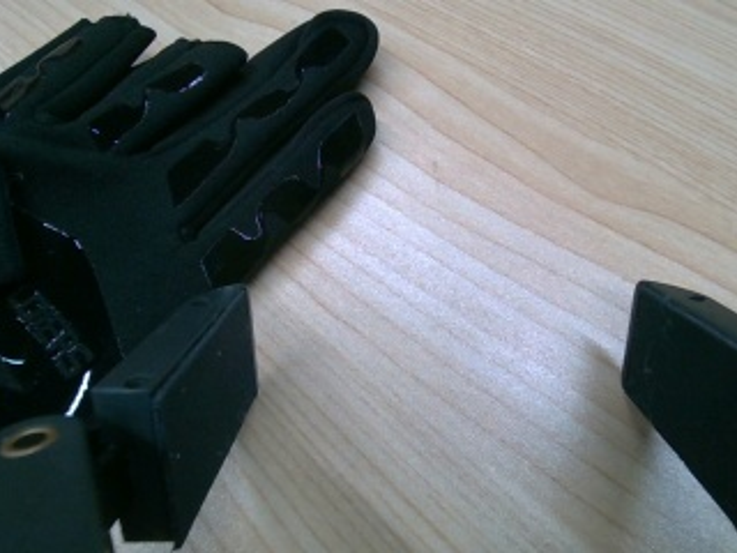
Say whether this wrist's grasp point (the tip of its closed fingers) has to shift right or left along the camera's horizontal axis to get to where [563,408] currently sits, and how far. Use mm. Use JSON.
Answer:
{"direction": "right", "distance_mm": 24}

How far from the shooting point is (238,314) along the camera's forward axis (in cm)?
8.3

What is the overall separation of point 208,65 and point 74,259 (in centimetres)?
5.9

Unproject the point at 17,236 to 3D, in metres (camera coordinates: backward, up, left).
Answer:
(-0.112, 0.009, 0.076)

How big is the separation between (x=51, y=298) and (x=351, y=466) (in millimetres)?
72

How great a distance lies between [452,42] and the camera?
15.6 cm

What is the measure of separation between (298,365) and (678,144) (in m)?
0.12

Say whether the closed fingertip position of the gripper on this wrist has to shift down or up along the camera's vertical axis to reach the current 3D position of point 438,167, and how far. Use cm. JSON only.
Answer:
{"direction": "up", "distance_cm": 3.5}

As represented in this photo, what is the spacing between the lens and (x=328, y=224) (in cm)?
12.4

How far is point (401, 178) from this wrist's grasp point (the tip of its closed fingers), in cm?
3.7

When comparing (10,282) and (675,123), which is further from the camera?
(675,123)

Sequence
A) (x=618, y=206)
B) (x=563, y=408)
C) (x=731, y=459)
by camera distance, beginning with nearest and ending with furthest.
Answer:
(x=731, y=459), (x=563, y=408), (x=618, y=206)

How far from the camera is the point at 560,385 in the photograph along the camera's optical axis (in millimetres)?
101

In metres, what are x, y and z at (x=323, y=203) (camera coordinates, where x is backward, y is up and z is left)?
(-0.127, 0.018, 0.011)

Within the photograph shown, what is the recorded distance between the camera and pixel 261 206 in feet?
0.38

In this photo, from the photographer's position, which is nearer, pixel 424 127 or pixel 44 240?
pixel 44 240

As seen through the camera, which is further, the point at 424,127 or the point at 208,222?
the point at 424,127

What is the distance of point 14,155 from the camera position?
0.393ft

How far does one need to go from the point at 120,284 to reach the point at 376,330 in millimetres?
55

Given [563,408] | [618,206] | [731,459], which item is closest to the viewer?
[731,459]

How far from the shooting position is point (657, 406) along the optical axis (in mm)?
77

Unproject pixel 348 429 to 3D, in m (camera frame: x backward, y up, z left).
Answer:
(-0.099, -0.030, 0.004)

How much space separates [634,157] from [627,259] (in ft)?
0.11

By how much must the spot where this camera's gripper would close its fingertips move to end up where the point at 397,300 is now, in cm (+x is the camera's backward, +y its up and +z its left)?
(-0.1, 0.1, 0.8)

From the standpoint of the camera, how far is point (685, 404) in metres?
0.07

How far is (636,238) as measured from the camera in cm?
11.8
